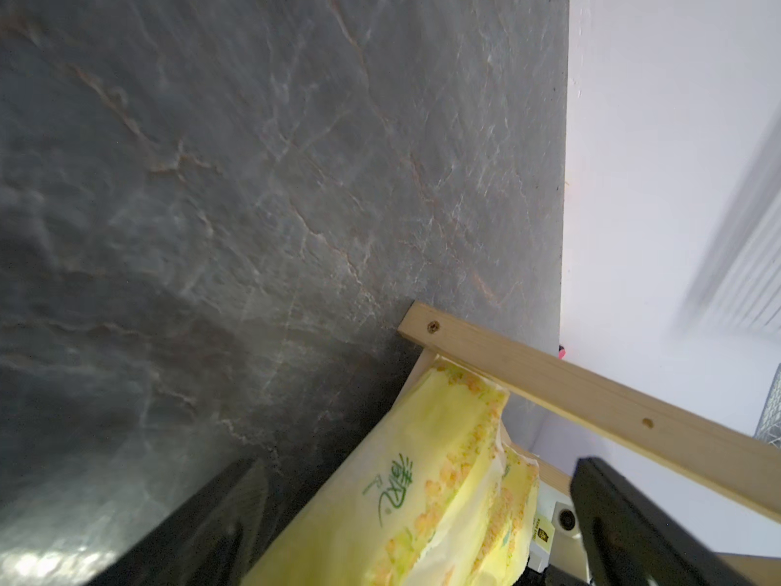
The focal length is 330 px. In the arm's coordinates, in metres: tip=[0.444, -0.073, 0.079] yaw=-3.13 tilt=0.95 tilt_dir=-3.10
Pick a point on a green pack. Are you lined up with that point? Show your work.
Green pack: at (395, 497)
Spot straight below the gripper: (282, 386)
Error right in the picture ≈ 0.005 m
Error up in the picture ≈ -0.026 m
Picture right, in the arm's axes = (cos(yaw), sin(yaw)) = (cos(-3.13), sin(-3.13)) = (-1.000, -0.012)
Picture up, in the arm's axes = (-sin(yaw), cos(yaw)) = (0.012, -1.000)
Move = error right * picture right + error up * picture up = 0.005 * (-1.000, -0.012) + (-0.026) * (0.012, -1.000) = (-0.005, 0.026) m
Target = tip + move = (0.444, -0.073) + (-0.005, 0.026) = (0.439, -0.047) m
Distance to move = sqrt((-0.005)^2 + 0.026^2) = 0.026 m
Lined up (within 0.02 m)? 0.026 >= 0.02, so no
